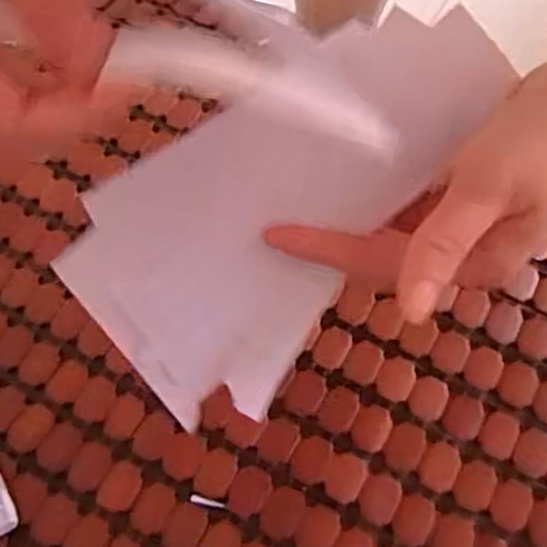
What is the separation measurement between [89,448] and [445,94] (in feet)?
0.817

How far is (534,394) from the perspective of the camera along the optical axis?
0.427 m

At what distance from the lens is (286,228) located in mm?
289

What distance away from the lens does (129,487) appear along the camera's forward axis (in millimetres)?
404

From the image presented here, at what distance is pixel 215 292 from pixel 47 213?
0.211 metres

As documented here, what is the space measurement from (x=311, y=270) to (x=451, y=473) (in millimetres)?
172

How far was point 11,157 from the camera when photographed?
0.481 m

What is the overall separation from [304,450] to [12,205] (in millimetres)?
218

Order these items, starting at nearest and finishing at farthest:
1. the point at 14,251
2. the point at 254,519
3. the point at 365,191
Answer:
the point at 365,191 → the point at 254,519 → the point at 14,251

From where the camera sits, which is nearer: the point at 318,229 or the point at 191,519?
the point at 318,229

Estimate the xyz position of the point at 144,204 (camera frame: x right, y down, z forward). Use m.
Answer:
(-0.047, -0.025, 0.285)

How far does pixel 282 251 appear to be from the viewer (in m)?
0.289

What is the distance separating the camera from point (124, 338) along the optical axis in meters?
0.285

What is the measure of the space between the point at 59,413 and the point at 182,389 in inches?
6.22

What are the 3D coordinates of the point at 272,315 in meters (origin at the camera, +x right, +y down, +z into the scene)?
(-0.001, 0.014, 0.287)

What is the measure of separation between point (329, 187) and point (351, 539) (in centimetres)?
18.9

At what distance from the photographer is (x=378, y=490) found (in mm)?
408

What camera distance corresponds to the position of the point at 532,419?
1.385ft

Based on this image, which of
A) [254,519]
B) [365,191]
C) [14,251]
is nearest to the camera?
[365,191]

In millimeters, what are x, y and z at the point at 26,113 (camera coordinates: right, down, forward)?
(-61, -39, 190)

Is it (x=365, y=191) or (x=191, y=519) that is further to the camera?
(x=191, y=519)

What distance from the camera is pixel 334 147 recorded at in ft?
0.945

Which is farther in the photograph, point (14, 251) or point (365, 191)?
point (14, 251)
